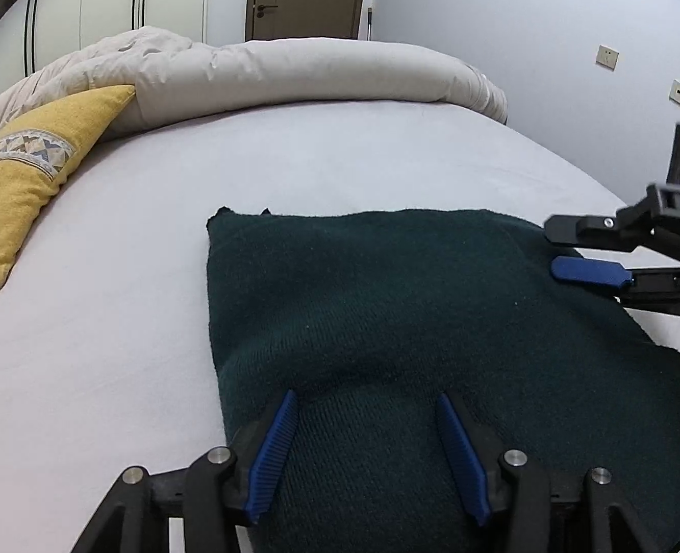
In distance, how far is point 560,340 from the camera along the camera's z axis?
0.139 metres

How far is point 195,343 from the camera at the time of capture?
0.162m

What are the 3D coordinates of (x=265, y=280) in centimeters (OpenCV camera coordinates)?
(-3.9, 0.2, 16.2)

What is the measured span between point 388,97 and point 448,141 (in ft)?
0.755

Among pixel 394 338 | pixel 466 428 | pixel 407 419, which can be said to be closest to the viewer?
pixel 466 428

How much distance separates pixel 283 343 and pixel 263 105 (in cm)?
53.6

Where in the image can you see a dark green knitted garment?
[389,310]

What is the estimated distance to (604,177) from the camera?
31.31 inches

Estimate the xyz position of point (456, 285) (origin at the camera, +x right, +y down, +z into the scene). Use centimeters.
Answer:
(6.1, 0.4, 15.8)

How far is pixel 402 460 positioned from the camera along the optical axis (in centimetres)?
9.0

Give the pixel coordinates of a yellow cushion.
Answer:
(22, 177)

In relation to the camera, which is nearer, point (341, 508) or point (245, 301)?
point (341, 508)

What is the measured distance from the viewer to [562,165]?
396 millimetres

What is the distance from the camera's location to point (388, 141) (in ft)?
1.259

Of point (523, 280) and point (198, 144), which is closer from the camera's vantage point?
point (523, 280)

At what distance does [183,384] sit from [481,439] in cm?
14.2

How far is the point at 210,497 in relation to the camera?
5.4 centimetres

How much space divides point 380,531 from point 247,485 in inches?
1.77

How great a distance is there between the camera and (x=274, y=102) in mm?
510

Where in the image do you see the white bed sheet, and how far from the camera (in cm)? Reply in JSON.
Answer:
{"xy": [108, 346], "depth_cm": 15.5}

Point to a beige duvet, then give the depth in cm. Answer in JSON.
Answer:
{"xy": [287, 75], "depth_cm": 46.7}
